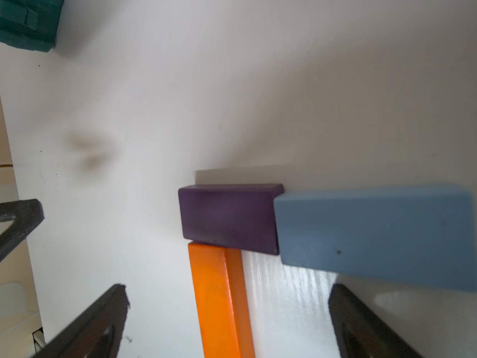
Operator: How far is the purple block at pixel (229, 218) from where the picture was taken? Give it in cm. Digits only.
Robot: 11.2
Operator: How far is the orange block at pixel (221, 304) from where the picture was taken? Give it in cm. Digits only.
Robot: 12.4
Operator: How far is the light blue block at pixel (375, 235) from where the picture was taken? Give it in cm. Digits only.
Robot: 7.7
Operator: How wide must the gripper open to fit around the purple block at pixel (229, 218)? Give it in cm. Digits only.
Robot: 3.1
